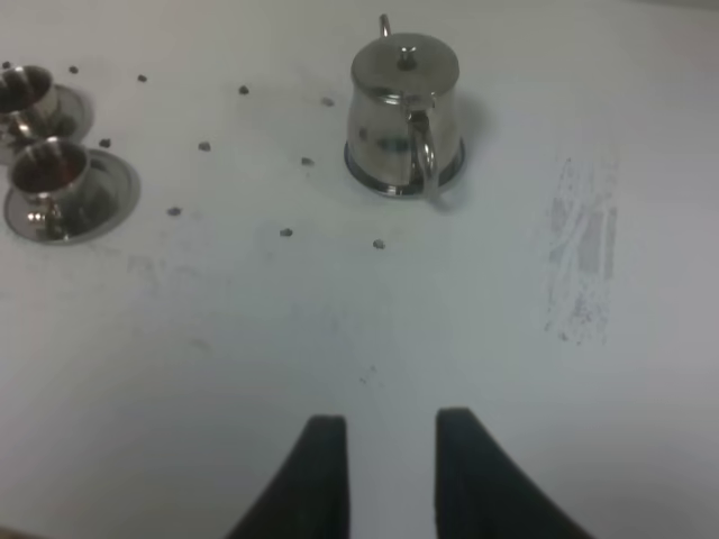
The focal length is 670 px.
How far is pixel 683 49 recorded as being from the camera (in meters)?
0.61

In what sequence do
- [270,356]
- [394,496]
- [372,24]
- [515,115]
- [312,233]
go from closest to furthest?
[394,496], [270,356], [312,233], [515,115], [372,24]

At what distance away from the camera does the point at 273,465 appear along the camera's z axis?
15.51 inches

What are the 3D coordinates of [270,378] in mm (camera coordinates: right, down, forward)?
(-56, 67, 429)

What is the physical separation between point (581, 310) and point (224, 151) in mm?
305

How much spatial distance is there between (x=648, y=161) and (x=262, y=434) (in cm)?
35.6

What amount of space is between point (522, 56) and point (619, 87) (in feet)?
0.29

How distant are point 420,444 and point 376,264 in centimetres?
13.6

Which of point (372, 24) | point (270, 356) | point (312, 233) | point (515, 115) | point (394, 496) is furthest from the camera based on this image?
point (372, 24)

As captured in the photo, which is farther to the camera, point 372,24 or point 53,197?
point 372,24

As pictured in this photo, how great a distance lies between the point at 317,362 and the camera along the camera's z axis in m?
0.43

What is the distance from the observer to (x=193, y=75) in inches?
24.29

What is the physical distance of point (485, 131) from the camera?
0.56 meters

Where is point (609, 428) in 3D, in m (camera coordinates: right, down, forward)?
(0.147, 0.091, 0.398)

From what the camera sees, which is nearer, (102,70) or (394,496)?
(394,496)

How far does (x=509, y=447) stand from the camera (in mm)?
394

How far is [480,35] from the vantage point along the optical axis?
2.074ft

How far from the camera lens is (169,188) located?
534 millimetres

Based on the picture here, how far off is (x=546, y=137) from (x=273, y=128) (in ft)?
0.73

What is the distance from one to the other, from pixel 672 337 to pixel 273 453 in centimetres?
25.9

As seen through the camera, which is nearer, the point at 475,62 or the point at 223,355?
the point at 223,355

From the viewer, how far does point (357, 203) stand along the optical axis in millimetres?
514

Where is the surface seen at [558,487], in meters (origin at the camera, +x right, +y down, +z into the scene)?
(0.112, 0.119, 0.379)
